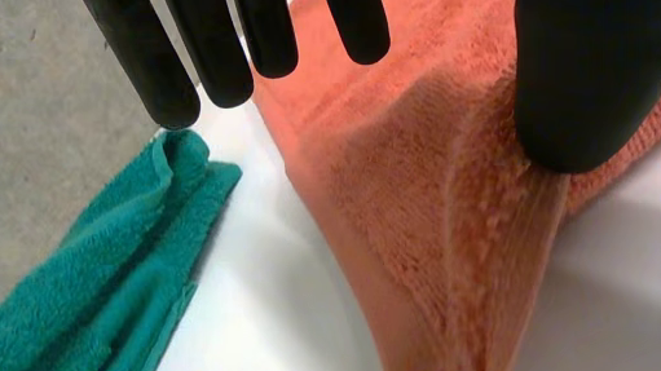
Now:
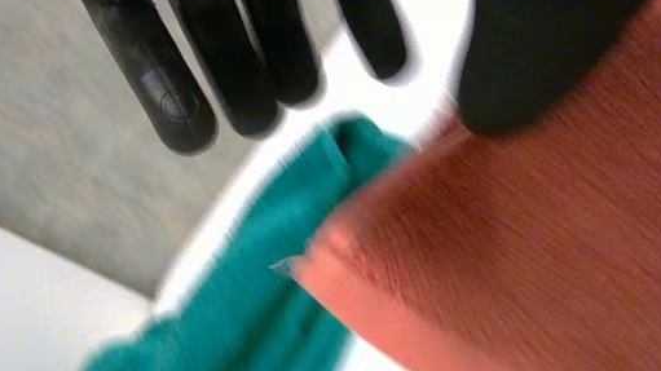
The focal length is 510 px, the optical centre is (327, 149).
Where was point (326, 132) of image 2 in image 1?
[156, 146]
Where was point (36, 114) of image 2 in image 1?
out of view
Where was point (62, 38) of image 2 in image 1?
out of view
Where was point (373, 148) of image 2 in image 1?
[202, 165]
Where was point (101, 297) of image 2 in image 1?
out of view
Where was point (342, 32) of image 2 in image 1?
hidden
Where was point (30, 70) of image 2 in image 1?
out of view
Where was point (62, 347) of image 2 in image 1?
out of view
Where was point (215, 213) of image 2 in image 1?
hidden
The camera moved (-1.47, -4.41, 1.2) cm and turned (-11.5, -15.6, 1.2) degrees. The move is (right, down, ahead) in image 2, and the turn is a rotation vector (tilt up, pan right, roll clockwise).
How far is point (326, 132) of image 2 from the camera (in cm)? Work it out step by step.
Same point in image 1: (156, 146)
Lens distortion: small
Corrected for the turn = (156, 146) rotated by (11.5, 15.6, -1.2) degrees = (298, 46)
Parallax in y = 46 - 132 = -86 px
Pixels from centre = 46 - 149 = -103 px
Depth = (focal length * move down - pixels from centre * move ahead) / parallax = (510 * (-4.41) - (-103) * 1.2) / (-86) = (-2249.1 - (-123.6)) / (-86) = -2125.5 / (-86) = 24.7 cm
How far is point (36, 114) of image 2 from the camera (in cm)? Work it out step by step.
Same point in image 1: out of view, so can't triangulate
Depth by eye ~ 50.6 cm
